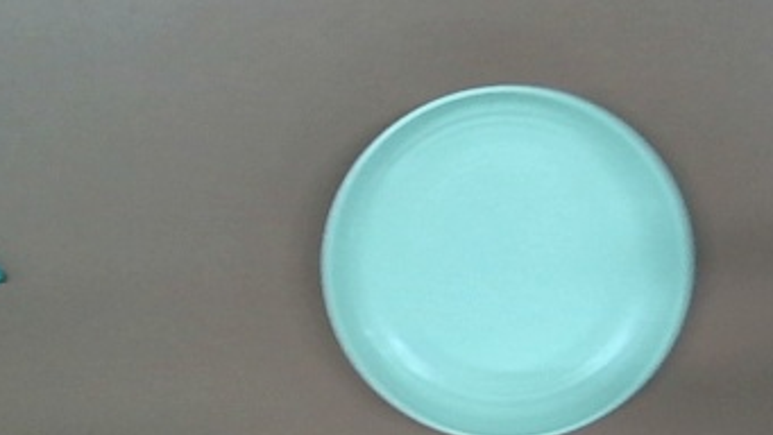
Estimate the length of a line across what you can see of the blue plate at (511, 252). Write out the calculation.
Physical size: about 20.0 cm
Edge pixels: (323, 263), (692, 263)
Size in the image = 692 - 323 = 369 px
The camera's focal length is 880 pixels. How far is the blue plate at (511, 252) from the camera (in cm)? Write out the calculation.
Depth = focal length * physical size / size in the image = 880 * 20.0 / 369 = 47.7 cm
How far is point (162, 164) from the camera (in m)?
0.48
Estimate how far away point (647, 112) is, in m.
0.48
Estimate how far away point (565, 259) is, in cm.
49.6
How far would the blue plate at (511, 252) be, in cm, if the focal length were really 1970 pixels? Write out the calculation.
Depth = focal length * physical size / size in the image = 1970 * 20.0 / 369 = 106.8 cm
